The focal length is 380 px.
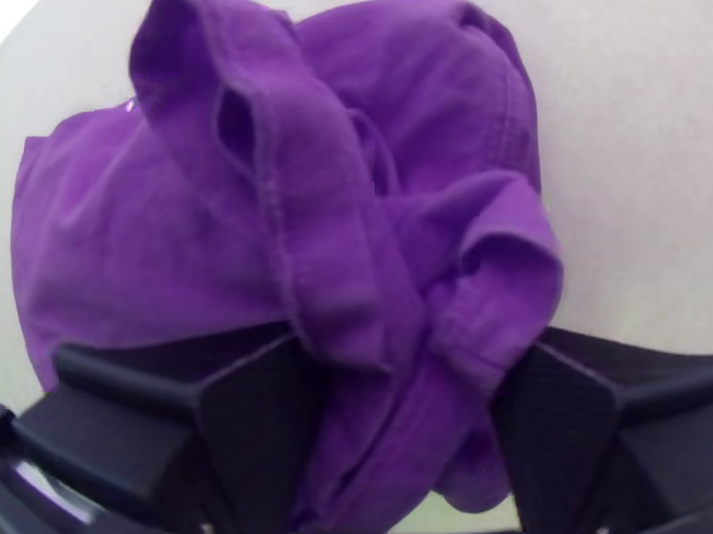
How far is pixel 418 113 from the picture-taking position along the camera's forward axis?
0.288 ft

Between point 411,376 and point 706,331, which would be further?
point 706,331

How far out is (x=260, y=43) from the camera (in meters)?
0.065

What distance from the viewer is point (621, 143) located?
0.345ft

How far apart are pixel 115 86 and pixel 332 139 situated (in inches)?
7.40

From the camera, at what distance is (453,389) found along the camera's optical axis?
79 millimetres

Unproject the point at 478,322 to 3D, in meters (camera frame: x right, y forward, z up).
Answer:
(0.023, 0.070, -0.011)

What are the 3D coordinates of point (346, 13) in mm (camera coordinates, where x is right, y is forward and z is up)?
(-5, 93, 74)

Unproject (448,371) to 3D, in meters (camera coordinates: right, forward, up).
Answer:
(0.019, 0.077, -0.023)

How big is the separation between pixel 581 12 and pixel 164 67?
0.467 ft

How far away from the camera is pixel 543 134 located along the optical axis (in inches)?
4.47

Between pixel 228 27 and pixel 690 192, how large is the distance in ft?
0.524

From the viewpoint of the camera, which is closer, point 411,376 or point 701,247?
point 411,376

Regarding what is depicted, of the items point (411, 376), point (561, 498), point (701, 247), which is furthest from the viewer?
point (701, 247)

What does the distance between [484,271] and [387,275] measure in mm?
20

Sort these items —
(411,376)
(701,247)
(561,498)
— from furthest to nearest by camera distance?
(701,247) → (411,376) → (561,498)

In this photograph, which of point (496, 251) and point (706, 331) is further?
point (706, 331)

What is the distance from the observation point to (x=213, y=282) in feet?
0.288

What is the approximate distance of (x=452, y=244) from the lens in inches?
3.20

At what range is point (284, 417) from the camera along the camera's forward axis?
0.231 feet

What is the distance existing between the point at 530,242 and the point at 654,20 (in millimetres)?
129

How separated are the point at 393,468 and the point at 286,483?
25 mm

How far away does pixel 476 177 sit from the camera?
7.7 centimetres
